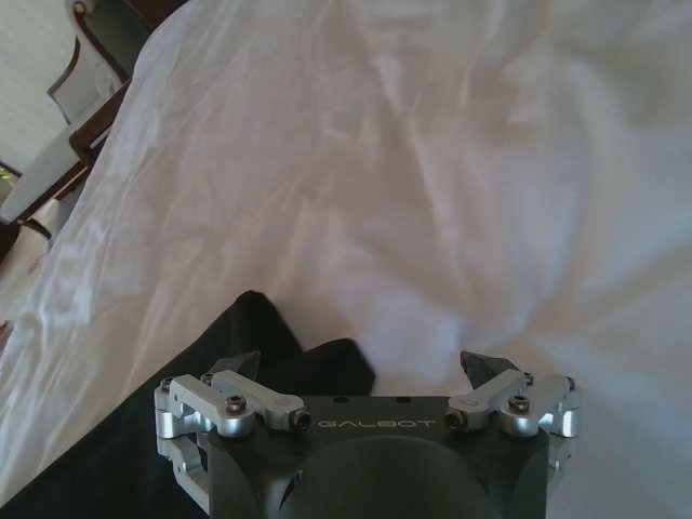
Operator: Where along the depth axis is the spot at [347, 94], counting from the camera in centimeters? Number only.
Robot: 41.4
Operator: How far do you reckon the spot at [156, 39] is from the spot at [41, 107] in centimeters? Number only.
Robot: 291.7
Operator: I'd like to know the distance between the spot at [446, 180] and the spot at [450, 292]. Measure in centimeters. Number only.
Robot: 8.2
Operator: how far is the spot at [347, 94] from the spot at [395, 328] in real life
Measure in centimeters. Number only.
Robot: 26.8
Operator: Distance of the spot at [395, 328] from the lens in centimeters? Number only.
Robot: 24.0
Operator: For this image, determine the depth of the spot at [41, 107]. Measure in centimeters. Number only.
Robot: 340.3
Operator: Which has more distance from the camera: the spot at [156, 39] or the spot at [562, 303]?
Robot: spot at [156, 39]
